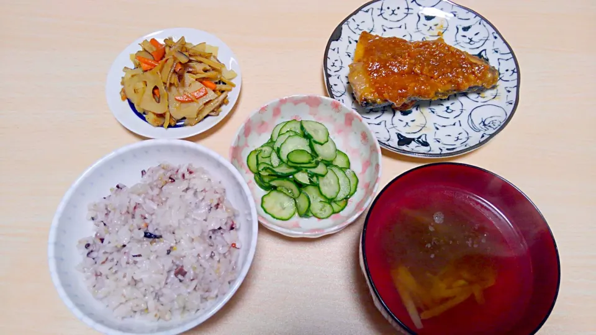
Lengthwise, the simmered mackerel fillet comes in at around 11.2 centimetres.
A gripper closing on the simmered mackerel fillet needs an opening of about 5.1 centimetres.
To grasp the pink floral patterned bowl seen at <344, 141>, the gripper must open about 10.5 centimetres.
The real width of the kinpira stir-fry is roughly 8.5 centimetres.
Straight-line distance, the simmered mackerel fillet seen at <413, 71> to the pink floral patterned bowl seen at <344, 141>: 7.6 centimetres.
